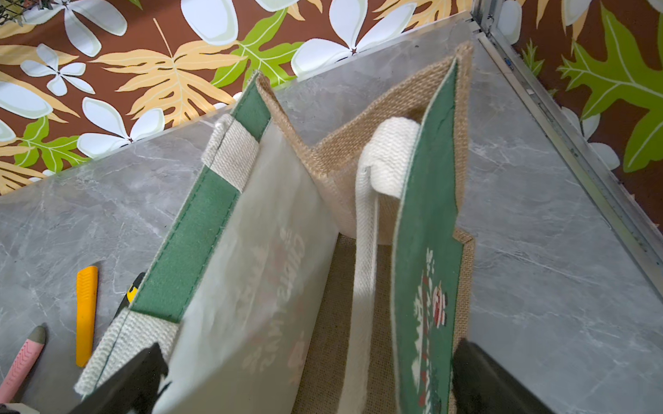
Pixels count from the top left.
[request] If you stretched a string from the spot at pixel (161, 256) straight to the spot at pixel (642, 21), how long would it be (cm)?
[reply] roughly 45.6 centimeters
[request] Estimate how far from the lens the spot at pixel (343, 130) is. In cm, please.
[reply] roughly 16.2 centimeters
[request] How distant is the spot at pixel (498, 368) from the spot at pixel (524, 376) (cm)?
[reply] roughly 26.1 centimeters
